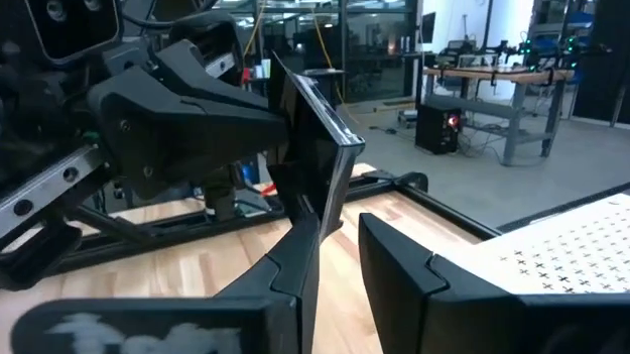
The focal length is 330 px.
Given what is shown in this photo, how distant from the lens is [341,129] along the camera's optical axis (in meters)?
0.113

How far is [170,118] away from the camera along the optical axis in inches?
5.49

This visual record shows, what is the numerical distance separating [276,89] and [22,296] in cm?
52.6

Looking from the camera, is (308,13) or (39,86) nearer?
(39,86)

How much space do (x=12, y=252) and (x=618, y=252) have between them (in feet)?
1.165

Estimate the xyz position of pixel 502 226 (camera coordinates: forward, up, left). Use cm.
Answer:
(214.5, -32.4, -123.0)

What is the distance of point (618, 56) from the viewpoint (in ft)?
12.223

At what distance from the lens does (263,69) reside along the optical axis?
380.5 cm

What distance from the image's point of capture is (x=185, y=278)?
467 mm

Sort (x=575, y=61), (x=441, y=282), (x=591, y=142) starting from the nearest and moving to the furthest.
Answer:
(x=441, y=282)
(x=575, y=61)
(x=591, y=142)

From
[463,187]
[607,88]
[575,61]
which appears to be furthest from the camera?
[607,88]

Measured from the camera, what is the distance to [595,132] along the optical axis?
4.004 metres

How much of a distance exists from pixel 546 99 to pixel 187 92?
4.294 meters

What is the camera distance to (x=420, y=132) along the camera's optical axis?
369.5cm

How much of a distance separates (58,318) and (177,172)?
13.1 cm

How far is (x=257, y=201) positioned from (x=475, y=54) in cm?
380.3

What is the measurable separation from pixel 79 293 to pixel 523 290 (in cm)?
51.7

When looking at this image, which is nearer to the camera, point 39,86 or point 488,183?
point 39,86

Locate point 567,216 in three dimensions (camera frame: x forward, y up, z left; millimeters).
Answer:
(286, -35, -222)

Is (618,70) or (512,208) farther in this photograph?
(618,70)

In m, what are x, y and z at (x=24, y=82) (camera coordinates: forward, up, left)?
(0.145, 0.042, 0.130)

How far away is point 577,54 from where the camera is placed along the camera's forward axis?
121.65 inches

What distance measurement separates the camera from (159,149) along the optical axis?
155 mm
